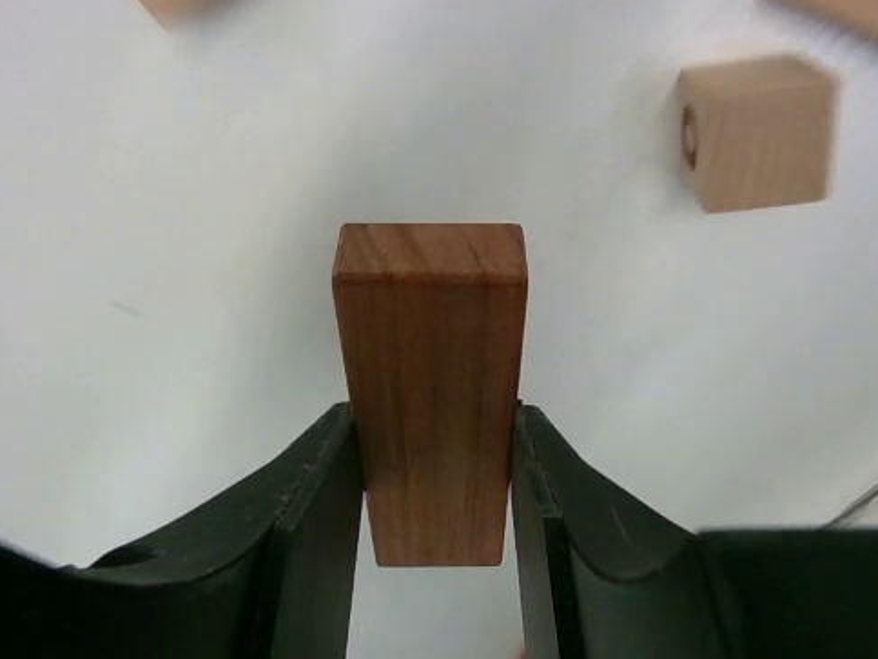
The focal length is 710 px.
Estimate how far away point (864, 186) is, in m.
0.200
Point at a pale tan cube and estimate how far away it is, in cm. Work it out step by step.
Pixel: (759, 118)
Edges: (756, 59), (764, 206)
Apparent size = sqrt((764 - 756)^2 + (206 - 59)^2) = 147 px
Physical size: about 3.7 cm
Depth = focal length * physical size / apparent size = 710 * 3.7 / 147 = 17.9 cm
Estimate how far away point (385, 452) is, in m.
0.135
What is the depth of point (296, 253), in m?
0.224
